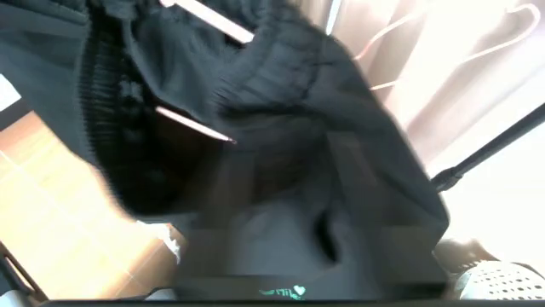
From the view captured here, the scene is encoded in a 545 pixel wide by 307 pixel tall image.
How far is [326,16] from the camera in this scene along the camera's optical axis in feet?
2.069

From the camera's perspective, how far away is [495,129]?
0.580 meters

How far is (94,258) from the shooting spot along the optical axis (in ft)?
3.782

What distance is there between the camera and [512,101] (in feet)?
1.672

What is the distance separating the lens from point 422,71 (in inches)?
24.29

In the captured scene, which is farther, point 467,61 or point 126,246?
point 126,246

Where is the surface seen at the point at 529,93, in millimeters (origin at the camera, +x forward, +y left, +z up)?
(486, -461, 111)

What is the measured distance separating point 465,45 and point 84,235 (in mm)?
1482

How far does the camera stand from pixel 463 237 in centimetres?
99.8

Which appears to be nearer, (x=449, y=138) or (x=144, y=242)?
(x=449, y=138)

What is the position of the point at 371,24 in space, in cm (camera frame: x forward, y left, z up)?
(61.9, -22.8, 29.6)

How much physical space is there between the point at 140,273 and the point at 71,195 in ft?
1.660

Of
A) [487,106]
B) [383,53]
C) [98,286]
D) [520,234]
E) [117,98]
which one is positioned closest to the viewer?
[117,98]

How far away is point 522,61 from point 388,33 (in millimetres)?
254

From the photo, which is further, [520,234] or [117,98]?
[520,234]

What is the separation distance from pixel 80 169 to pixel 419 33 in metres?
1.511

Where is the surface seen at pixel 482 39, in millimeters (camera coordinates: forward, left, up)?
(507, -394, 216)

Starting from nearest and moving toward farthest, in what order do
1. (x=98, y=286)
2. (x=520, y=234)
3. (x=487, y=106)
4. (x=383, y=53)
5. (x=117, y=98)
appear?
(x=117, y=98) < (x=487, y=106) < (x=383, y=53) < (x=520, y=234) < (x=98, y=286)

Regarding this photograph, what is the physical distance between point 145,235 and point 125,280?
0.634 feet

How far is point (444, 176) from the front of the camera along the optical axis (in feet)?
1.618

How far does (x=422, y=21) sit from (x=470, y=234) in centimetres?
76.8

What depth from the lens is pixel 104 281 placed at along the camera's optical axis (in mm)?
1113

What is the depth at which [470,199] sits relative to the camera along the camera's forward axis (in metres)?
0.804
